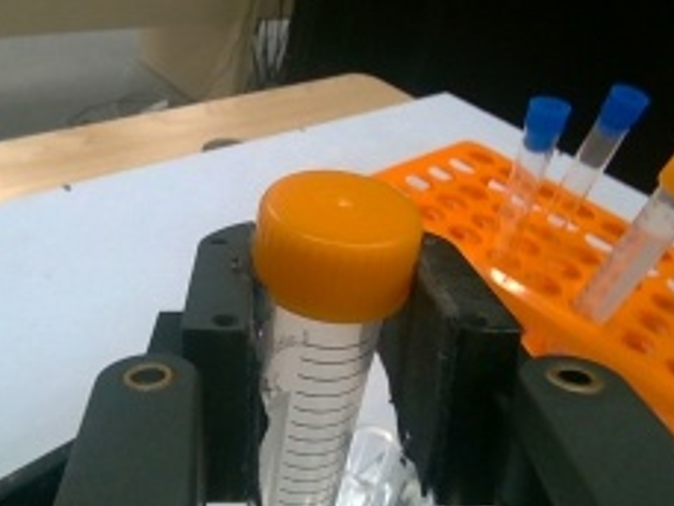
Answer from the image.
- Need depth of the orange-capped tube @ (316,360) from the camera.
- approximately 3.7 inches
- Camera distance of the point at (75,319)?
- approximately 11.3 inches
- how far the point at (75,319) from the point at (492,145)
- approximately 15.4 inches
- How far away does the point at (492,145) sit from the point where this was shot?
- approximately 22.1 inches
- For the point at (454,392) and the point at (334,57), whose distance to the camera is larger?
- the point at (334,57)
